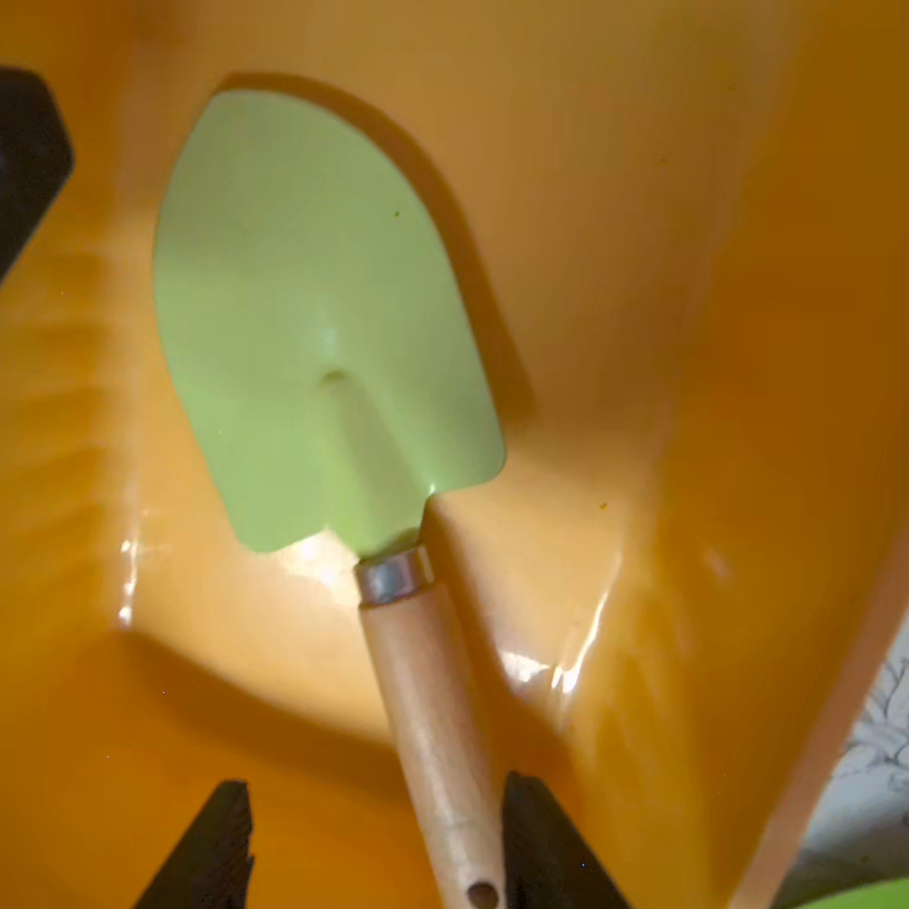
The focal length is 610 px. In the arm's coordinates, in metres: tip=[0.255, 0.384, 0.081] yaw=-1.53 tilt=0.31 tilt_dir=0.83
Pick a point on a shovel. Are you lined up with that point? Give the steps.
Shovel: at (335, 330)
Where the gripper would land: (427, 658)
Gap right in the picture ≈ -0.024 m
Gap up in the picture ≈ 0.067 m
Picture right, in the arm's axes = (cos(yaw), sin(yaw)) = (cos(-1.53), sin(-1.53)) = (0.041, -0.999)
Picture up, in the arm's axes = (-sin(yaw), cos(yaw)) = (0.999, 0.041)
Move = gap right * picture right + gap up * picture up = -0.024 * (0.041, -0.999) + 0.067 * (0.999, 0.041) = (0.066, 0.027) m
Target = tip + move = (0.255, 0.384) + (0.066, 0.027) = (0.321, 0.411) m
Distance to move = sqrt(0.066^2 + 0.027^2) = 0.071 m
Lined up (within 0.02 m)? 0.071 >= 0.02, so no
